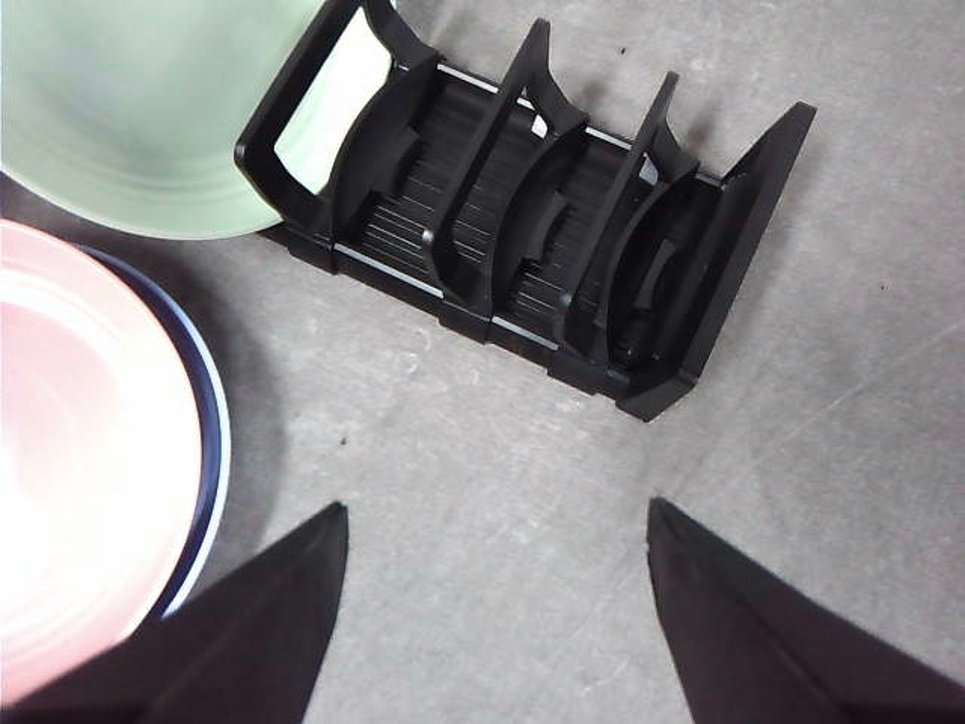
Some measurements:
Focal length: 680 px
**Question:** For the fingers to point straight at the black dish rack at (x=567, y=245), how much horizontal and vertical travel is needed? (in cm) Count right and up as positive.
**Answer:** [3.4, 0.7]

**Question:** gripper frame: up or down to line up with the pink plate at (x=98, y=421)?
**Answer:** down

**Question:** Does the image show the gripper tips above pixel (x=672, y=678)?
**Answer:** yes

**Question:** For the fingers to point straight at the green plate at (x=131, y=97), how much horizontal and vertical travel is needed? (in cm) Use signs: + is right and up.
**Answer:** [-14.3, 7.1]

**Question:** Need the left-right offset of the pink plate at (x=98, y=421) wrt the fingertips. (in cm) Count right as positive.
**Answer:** -17.4

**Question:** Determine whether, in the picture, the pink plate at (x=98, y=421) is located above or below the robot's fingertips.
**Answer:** above

